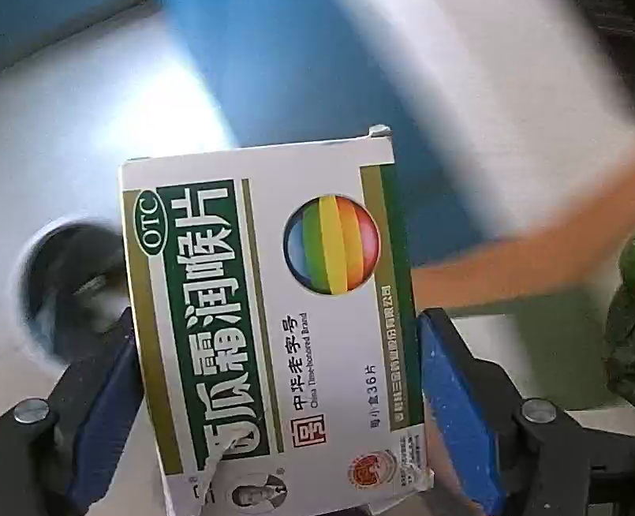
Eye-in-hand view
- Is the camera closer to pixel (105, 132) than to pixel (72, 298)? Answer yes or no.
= No.
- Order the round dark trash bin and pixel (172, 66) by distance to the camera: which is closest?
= round dark trash bin
